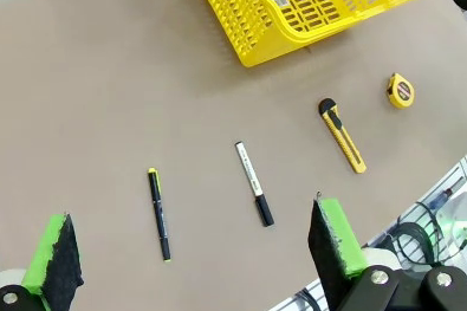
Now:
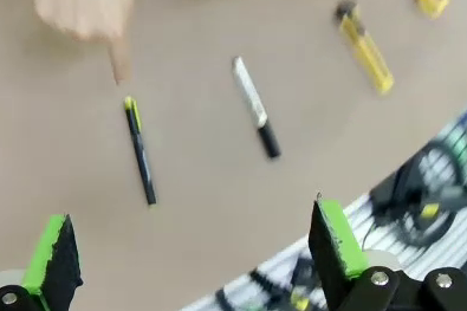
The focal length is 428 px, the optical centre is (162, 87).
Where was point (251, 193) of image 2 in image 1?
[248, 255]
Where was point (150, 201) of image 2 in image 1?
[165, 257]
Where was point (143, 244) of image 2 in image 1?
[154, 294]
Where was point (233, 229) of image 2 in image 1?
[232, 286]
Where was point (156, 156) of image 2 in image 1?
[169, 218]
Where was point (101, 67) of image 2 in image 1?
[127, 140]
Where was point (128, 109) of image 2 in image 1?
[148, 176]
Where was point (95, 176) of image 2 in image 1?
[116, 232]
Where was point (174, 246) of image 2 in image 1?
[181, 298]
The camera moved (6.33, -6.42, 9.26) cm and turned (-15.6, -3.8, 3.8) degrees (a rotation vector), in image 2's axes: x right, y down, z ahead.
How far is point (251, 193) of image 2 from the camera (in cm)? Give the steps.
Same point in image 1: (248, 255)
Lens distortion: too large to triangulate
Depth ≈ 52.5 cm
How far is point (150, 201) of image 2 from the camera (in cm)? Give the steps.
Same point in image 1: (165, 257)
Lens distortion: too large to triangulate
Depth ≈ 49.9 cm
